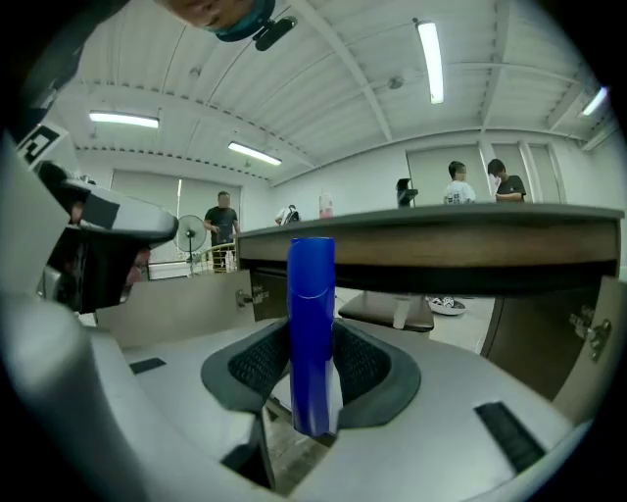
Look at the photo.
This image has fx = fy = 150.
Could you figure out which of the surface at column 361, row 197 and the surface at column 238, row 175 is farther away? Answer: surface at column 238, row 175
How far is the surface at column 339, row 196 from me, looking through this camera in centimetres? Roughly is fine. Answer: 320
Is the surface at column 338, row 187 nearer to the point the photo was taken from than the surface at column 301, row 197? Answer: yes
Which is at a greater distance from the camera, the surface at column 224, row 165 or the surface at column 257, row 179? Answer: surface at column 257, row 179
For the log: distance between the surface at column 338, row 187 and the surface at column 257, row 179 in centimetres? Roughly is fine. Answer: 258
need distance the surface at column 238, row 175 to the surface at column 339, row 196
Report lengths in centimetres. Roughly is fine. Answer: 291
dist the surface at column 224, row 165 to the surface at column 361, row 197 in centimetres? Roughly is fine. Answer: 345
